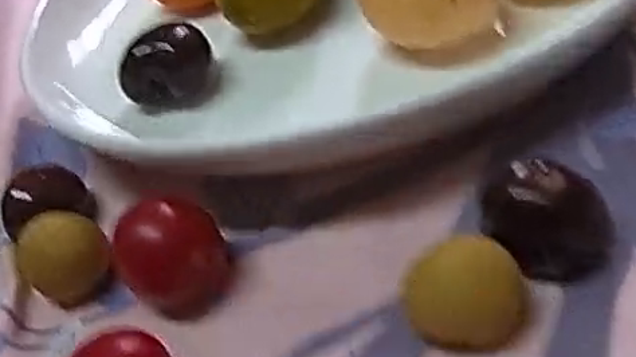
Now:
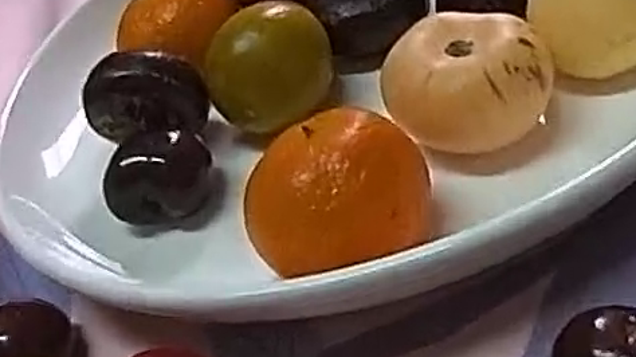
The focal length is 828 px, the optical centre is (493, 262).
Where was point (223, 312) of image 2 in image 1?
[213, 164]
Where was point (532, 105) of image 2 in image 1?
[482, 10]
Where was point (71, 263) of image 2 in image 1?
[90, 127]
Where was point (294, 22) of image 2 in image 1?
out of view
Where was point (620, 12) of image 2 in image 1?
out of view
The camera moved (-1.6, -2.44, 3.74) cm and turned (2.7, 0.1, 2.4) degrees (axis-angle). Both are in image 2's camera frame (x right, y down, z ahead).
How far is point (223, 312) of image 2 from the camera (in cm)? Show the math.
In image 1: (213, 164)
Lens distortion: too large to triangulate
Depth ≈ 17.2 cm
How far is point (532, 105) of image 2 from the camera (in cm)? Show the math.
In image 1: (482, 10)
Lens distortion: too large to triangulate
Depth ≈ 20.8 cm
